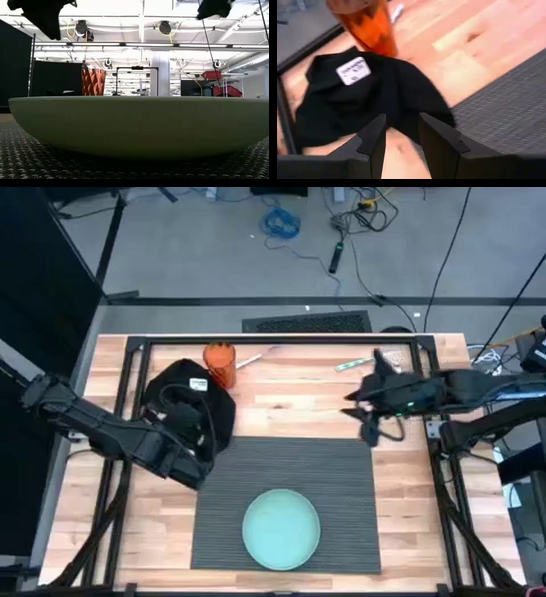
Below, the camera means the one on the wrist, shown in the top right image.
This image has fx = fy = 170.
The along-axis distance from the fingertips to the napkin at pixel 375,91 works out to 7 inches.
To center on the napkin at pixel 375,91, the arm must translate left.
